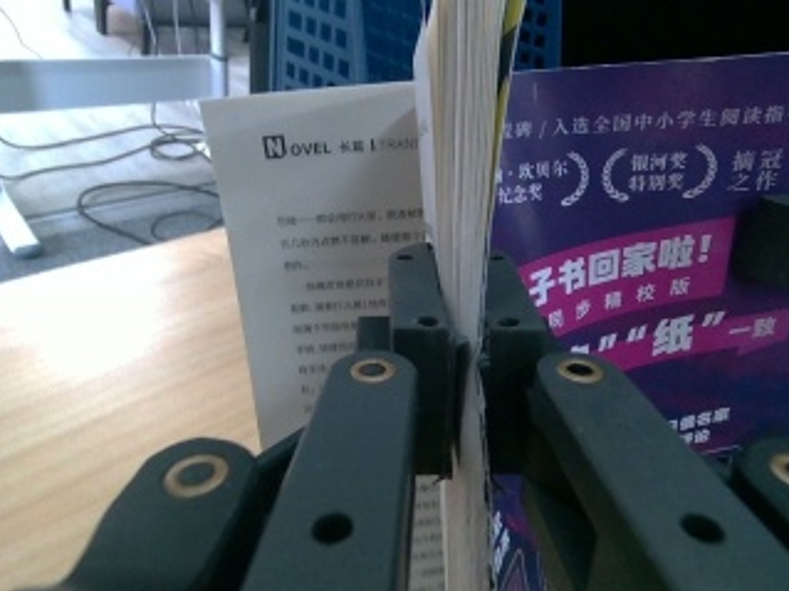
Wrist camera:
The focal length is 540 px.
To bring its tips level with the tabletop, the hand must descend twenty-one centimetres.
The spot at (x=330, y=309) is seventeen centimetres above the tabletop.
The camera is twenty-six centimetres above the tabletop.
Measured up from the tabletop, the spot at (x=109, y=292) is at zero centimetres.
